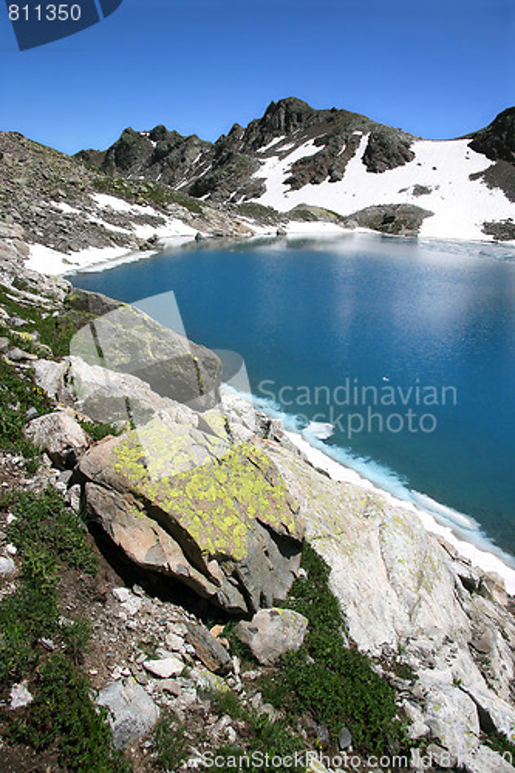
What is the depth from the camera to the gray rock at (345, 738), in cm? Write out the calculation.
Edges: (345, 726), (345, 750)
True span parallel to the image plane: about 35.2 cm
Apparent span = 750 - 726 = 24 px
Focal length: about 410 px
Depth = focal length * true span / apparent span = 410 * 35.2 / 24 = 601.3 cm
